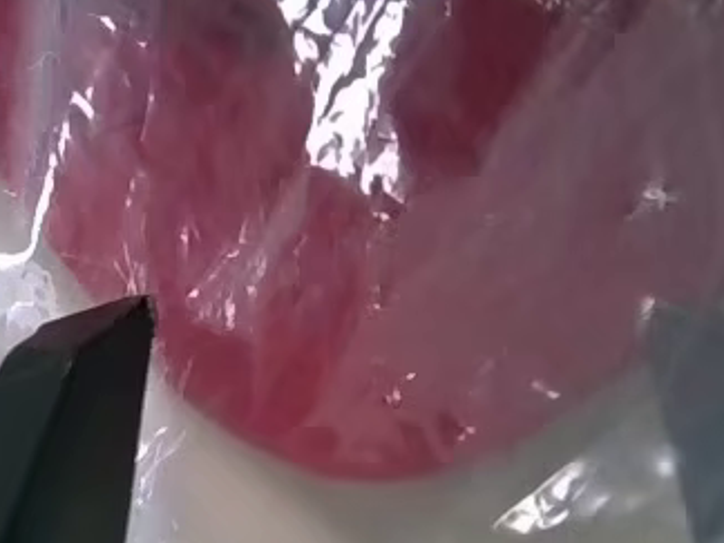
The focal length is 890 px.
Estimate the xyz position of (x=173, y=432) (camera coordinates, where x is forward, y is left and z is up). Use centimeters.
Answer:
(12.7, 2.8, -2.4)

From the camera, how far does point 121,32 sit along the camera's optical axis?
130 mm

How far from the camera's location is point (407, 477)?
0.12m

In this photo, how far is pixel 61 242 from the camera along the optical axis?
0.13 meters

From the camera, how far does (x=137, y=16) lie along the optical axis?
0.13m

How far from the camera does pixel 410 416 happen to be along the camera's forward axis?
4.58 inches

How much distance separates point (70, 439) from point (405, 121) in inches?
2.53

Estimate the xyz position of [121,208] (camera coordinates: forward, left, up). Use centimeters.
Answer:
(12.8, 3.5, 0.9)

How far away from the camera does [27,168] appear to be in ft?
0.44

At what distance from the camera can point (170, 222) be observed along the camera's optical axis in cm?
12.6

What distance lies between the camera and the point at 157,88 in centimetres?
12.8

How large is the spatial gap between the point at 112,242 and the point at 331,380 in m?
0.04

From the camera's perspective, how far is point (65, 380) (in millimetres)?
74

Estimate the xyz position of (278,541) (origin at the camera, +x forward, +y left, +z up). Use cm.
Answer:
(12.7, 1.2, -4.0)

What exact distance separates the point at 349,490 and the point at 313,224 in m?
0.04
